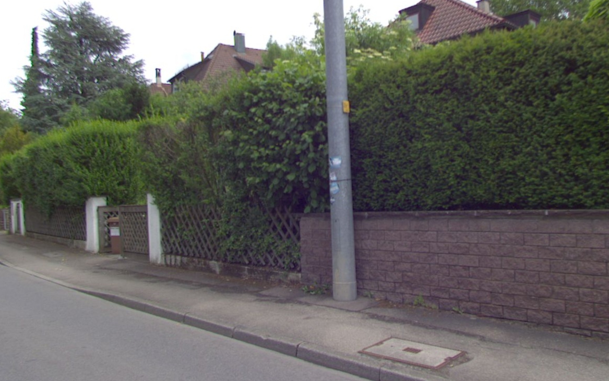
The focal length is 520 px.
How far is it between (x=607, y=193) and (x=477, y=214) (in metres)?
1.30

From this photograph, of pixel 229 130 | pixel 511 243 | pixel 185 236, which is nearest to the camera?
pixel 511 243

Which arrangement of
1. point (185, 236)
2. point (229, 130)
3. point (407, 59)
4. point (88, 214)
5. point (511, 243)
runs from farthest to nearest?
point (88, 214) > point (185, 236) > point (229, 130) > point (407, 59) > point (511, 243)

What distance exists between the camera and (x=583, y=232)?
4886 millimetres

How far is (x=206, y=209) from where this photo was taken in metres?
9.48

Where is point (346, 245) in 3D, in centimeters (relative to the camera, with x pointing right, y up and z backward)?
(54, -67, -661)

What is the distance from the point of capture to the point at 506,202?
5.42 m

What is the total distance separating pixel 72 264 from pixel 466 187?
8.55 m

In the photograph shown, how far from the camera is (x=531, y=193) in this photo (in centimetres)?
553

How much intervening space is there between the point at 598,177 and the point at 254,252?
17.4 feet

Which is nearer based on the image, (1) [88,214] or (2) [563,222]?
(2) [563,222]

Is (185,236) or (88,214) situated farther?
(88,214)

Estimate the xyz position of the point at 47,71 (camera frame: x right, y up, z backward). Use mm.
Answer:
(-18866, 8471, -38738)

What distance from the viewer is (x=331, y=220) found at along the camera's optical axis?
265 inches

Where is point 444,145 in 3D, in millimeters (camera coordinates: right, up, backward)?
(1608, 503, -5938)

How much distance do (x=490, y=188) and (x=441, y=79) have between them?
138cm

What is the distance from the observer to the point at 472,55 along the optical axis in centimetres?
573

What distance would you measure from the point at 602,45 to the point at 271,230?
500 centimetres

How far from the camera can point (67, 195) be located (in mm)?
14609

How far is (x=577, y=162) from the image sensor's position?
5097mm

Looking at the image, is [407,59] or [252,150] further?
[252,150]

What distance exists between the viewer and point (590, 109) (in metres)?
4.94

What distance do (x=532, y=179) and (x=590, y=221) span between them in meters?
0.76
